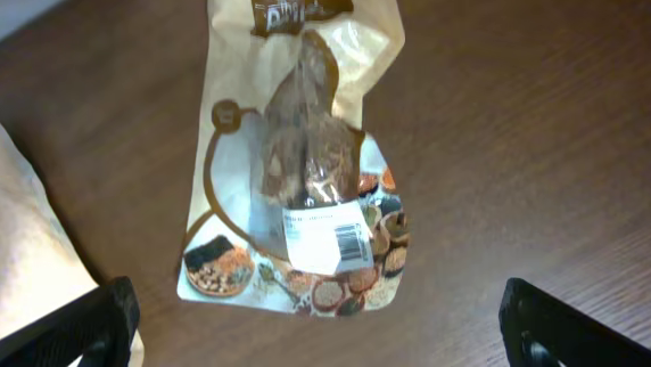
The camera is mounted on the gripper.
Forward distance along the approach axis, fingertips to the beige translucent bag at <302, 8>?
150 millimeters.
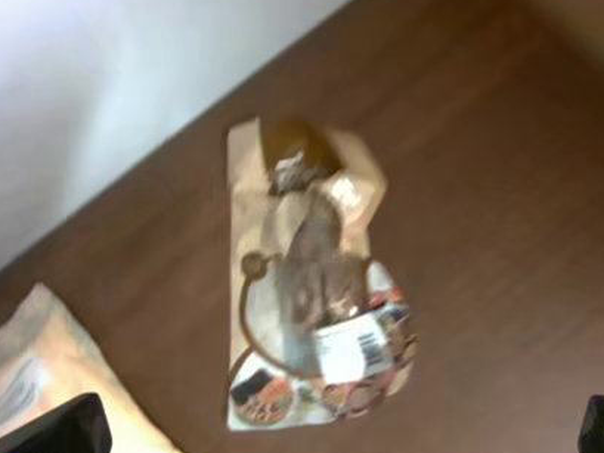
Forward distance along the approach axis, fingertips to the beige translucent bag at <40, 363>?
221 millimeters.
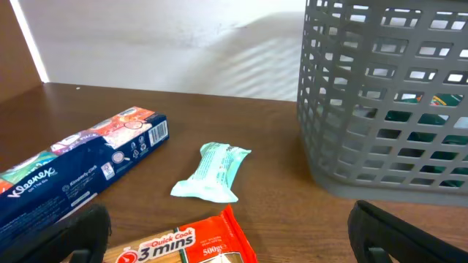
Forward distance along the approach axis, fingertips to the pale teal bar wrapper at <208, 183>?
171 millimeters.
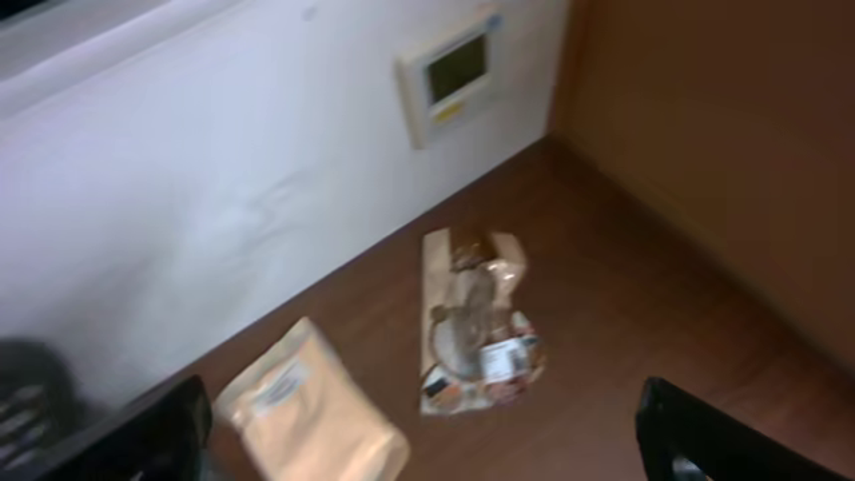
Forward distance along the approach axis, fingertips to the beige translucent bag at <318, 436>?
276 millimeters.
